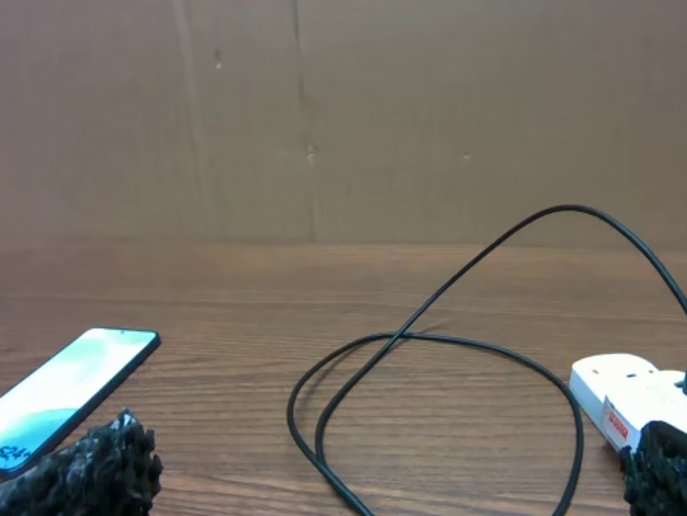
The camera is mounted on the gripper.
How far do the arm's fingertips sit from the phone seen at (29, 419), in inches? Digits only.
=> 14.7
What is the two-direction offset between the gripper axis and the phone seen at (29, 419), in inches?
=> 10.5 to the left / 6.9 down
